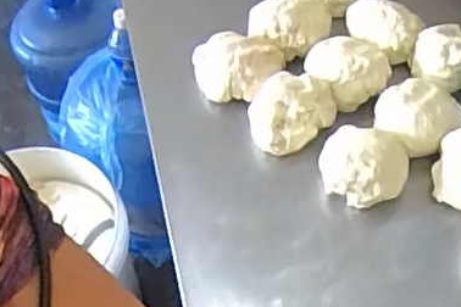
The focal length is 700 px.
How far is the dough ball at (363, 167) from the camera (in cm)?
55.6
